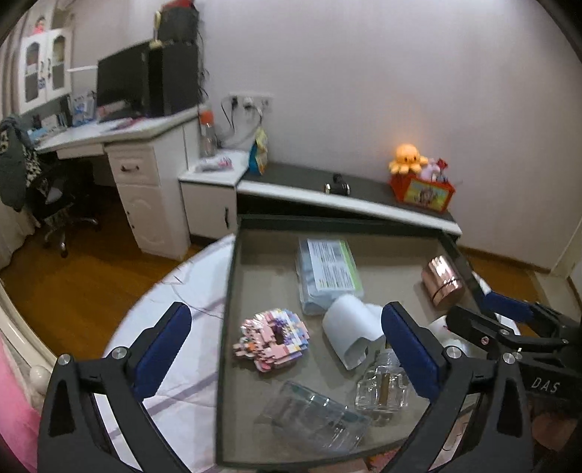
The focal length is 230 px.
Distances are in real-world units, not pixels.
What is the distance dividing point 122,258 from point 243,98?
1153mm

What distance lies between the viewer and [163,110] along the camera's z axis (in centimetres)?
82.4

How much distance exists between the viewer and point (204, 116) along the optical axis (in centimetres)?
102.7

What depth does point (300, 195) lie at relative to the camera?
3.309 feet

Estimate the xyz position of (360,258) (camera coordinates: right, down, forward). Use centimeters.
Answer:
(9.0, 2.8, 28.7)

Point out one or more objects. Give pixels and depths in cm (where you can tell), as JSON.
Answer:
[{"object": "glass bottle", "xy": [383, 387]}, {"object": "labelled pack", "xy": [327, 275], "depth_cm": 22.4}, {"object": "dark-rimmed tray", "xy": [232, 291]}, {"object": "copper tin", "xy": [443, 283], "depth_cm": 22.6}, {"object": "clear plastic case", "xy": [312, 413]}, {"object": "white plug", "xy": [351, 328], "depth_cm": 16.9}]

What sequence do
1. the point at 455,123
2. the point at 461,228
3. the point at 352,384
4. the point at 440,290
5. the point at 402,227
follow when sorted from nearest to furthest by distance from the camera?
the point at 352,384 < the point at 440,290 < the point at 402,227 < the point at 455,123 < the point at 461,228

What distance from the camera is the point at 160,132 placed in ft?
2.518

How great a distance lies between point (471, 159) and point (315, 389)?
5.086ft

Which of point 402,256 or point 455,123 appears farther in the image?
point 455,123

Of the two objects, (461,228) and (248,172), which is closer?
(248,172)

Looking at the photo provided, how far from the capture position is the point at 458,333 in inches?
4.37

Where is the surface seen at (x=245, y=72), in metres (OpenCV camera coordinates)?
(-0.234, -0.864, 0.969)

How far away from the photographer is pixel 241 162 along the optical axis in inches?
44.61

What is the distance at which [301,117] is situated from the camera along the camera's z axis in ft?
3.624

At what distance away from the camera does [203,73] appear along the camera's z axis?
972 mm

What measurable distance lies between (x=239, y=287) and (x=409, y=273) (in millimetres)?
223

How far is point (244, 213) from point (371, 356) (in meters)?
0.977
